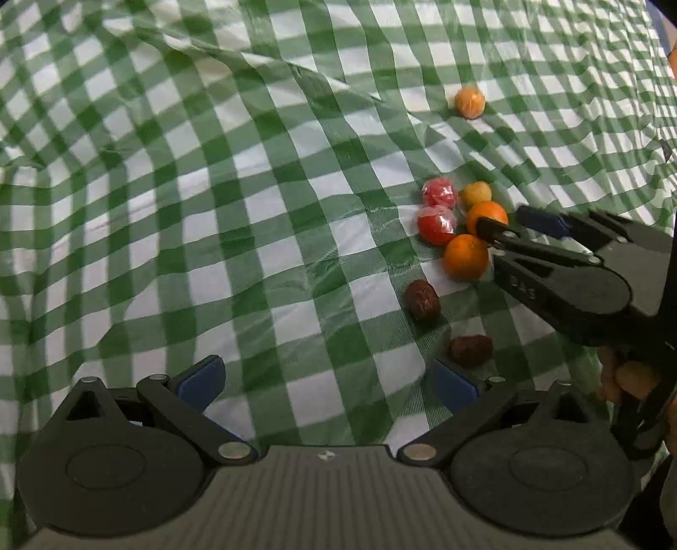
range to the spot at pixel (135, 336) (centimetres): 21.3
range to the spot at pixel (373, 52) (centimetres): 27.9
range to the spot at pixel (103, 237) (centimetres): 26.1
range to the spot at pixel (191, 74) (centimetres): 24.7
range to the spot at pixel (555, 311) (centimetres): 11.8
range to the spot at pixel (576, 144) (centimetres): 28.4
